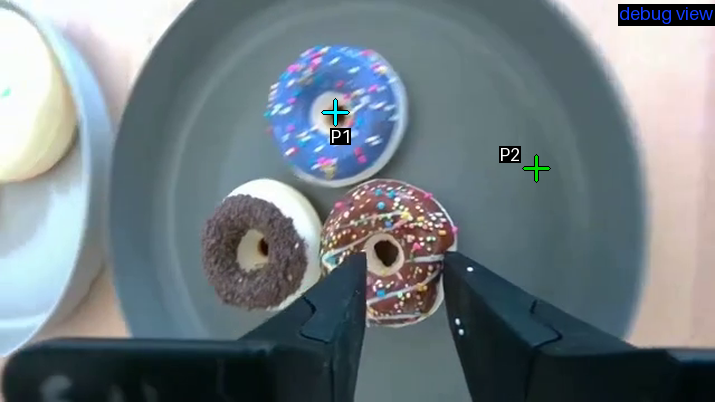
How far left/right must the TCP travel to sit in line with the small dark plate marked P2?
5.3 cm right
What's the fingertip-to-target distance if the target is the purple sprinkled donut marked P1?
5.8 cm
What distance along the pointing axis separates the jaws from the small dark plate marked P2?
3.0 cm
